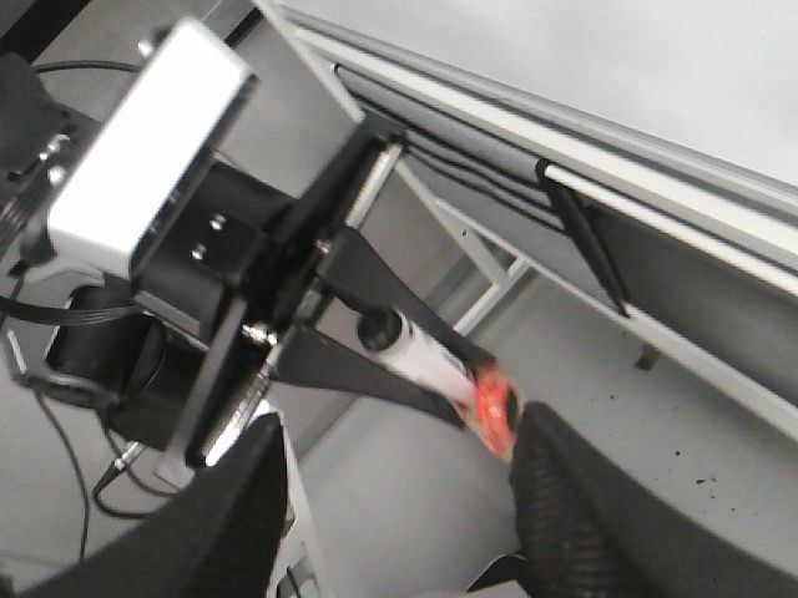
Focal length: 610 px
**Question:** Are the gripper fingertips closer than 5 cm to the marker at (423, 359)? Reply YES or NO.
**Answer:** NO

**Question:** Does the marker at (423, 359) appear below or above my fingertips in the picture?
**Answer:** above

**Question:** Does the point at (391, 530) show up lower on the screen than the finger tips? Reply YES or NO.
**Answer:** YES

